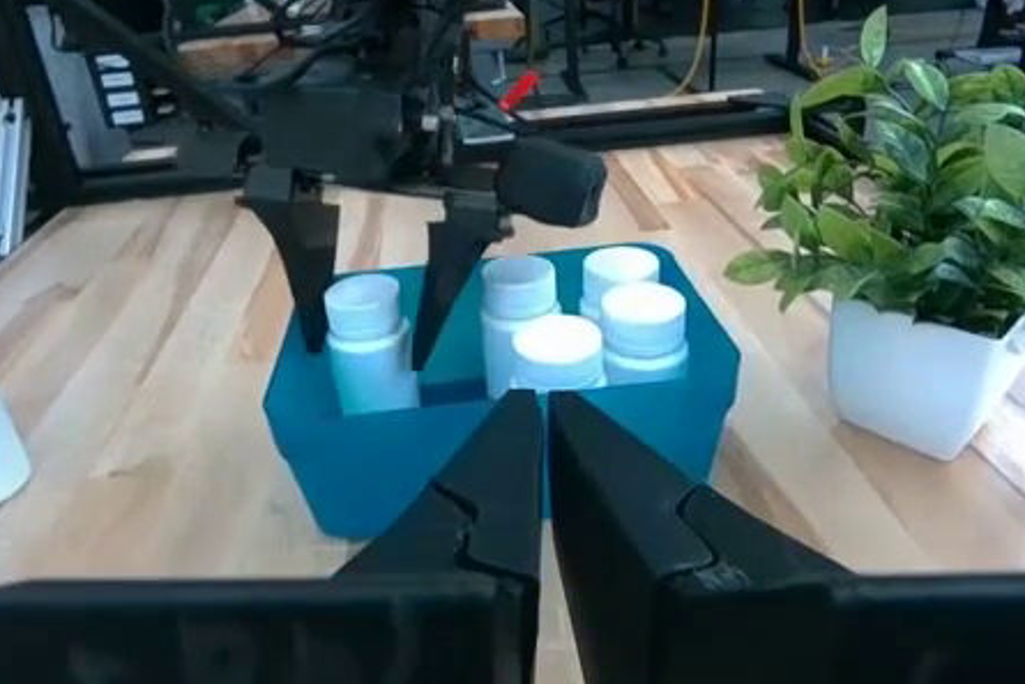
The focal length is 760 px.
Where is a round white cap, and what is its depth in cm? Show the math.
Pixel: (365, 316)
Edge pixels: (325, 307), (399, 307)
Size in pixels = 399 - 325 = 74 px
Actual size ≈ 3.4 cm
Distance from the camera = focal length · actual size / size in pixels = 760 · 3.4 / 74 = 34.9 cm
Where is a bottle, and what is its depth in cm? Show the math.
Pixel: (376, 376)
Edge pixels: (327, 350), (409, 337)
Size in pixels = √((409 - 327)² + (350 - 337)²) = 83 px
Actual size ≈ 3.8 cm
Distance from the camera = focal length · actual size / size in pixels = 760 · 3.8 / 83 = 34.8 cm
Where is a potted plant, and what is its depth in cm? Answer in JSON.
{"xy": [954, 247], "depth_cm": 26.7}
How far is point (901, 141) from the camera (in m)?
0.29
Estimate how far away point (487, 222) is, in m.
0.32
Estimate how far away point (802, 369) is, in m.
0.40
